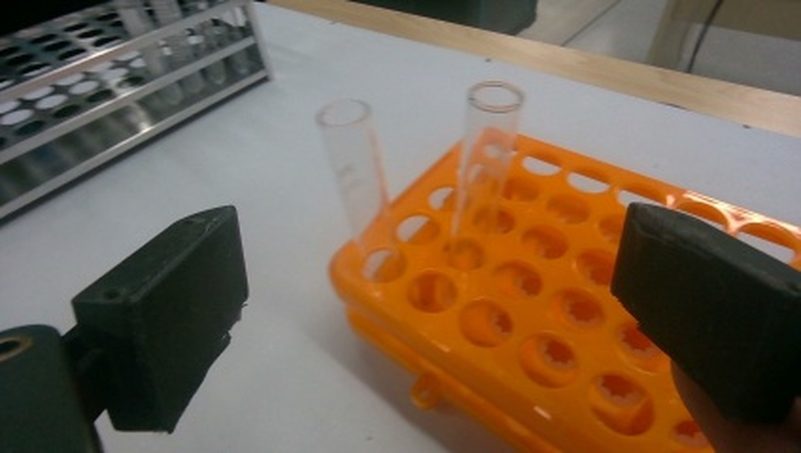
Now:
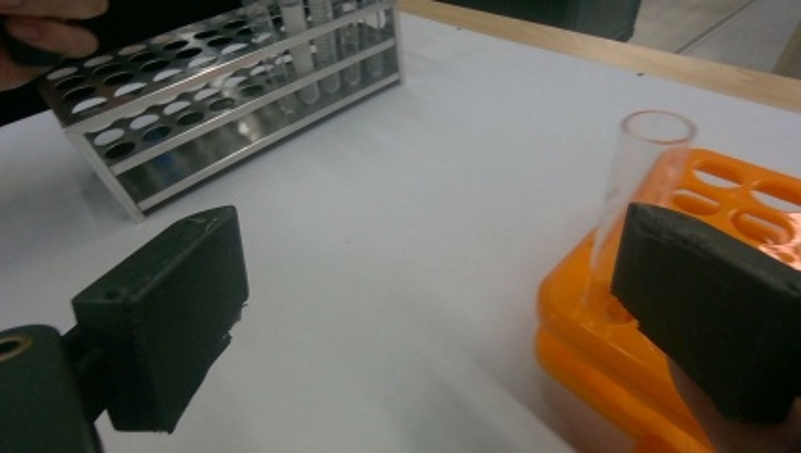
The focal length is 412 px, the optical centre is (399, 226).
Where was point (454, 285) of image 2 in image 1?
[295, 266]
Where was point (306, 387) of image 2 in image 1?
hidden
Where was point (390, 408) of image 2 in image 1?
[223, 381]
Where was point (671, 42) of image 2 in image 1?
[571, 26]
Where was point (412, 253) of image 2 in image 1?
[261, 240]
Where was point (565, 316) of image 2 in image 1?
[346, 278]
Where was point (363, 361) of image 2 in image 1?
hidden
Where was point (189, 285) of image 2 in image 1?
on the gripper
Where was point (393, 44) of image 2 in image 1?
[254, 42]
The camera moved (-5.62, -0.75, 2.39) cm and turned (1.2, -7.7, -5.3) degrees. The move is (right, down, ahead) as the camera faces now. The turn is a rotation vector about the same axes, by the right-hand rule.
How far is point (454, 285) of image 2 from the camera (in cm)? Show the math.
In image 1: (295, 266)
Lens distortion: small
Without the rotation = (295, 266) rotated by (-1.2, 7.7, 5.3) degrees = (349, 267)
Parallax in x = 349 - 454 = -105 px
Pixels from centre = 349 - 399 = -50 px
Depth = (focal length * move right - pixels from centre * move ahead) / parallax = (412 * (-5.62) - (-50) * 2.39) / (-105) = (-2315.44 - (-119.5)) / (-105) = -2195.94 / (-105) = 20.9 cm
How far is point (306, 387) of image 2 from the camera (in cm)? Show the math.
In image 1: hidden, so can't triangulate
Depth by eye ~ 17.8 cm
